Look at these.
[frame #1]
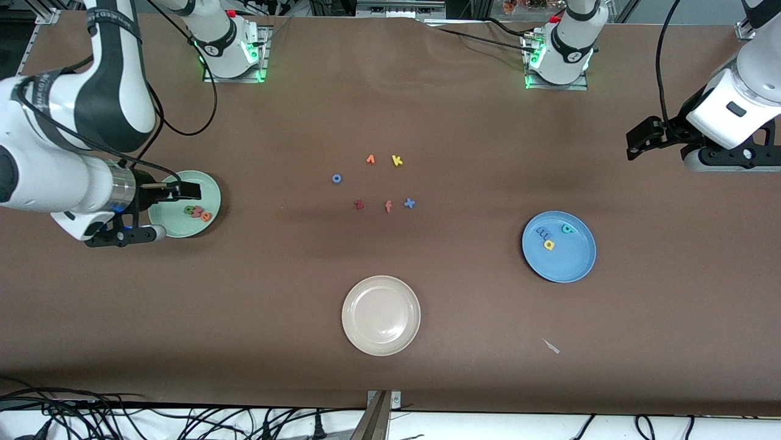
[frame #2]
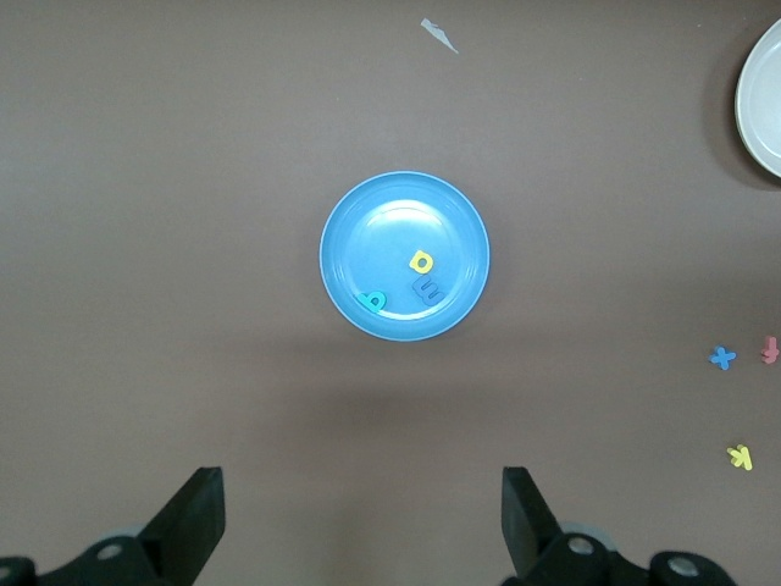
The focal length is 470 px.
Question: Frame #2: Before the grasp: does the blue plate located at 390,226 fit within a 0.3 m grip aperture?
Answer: Yes

